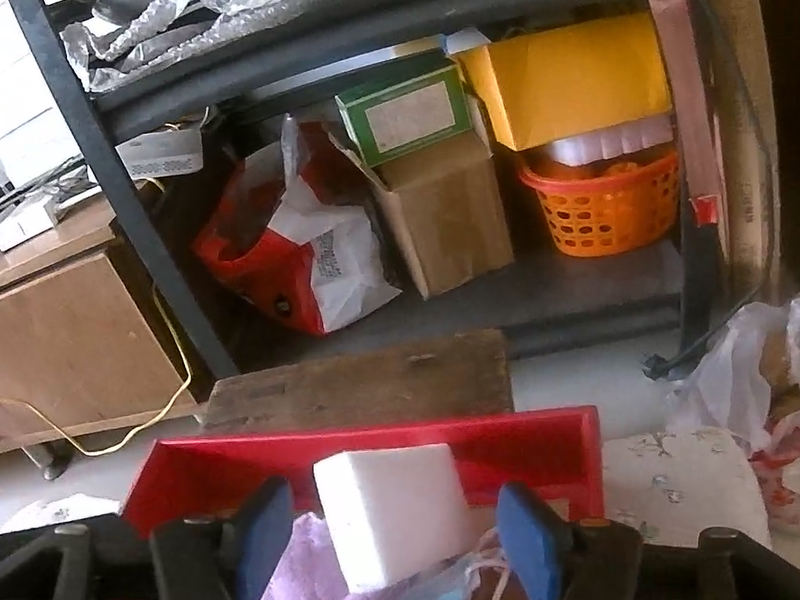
Which way the white foam block at column 396, row 510 moves to reach the red box at column 548, row 449, left or right in the image: right.
the depth move for the plastic bag at column 281, row 240 to reach the red box at column 548, row 449, relative to the camera, is closer
The vertical direction in the picture that takes the red box at column 548, row 449 to the plastic bag at column 281, row 240 is up.
Carrying the plastic bag at column 281, row 240 to the red box at column 548, row 449 means a horizontal move to the right in the frame.
In distance from the camera, the white foam block at column 396, row 510 compared with the plastic bag at column 281, row 240 is closer.
Toward the white foam block at column 396, row 510, the plastic bag at column 281, row 240 must move in the image in this vertical direction: down.
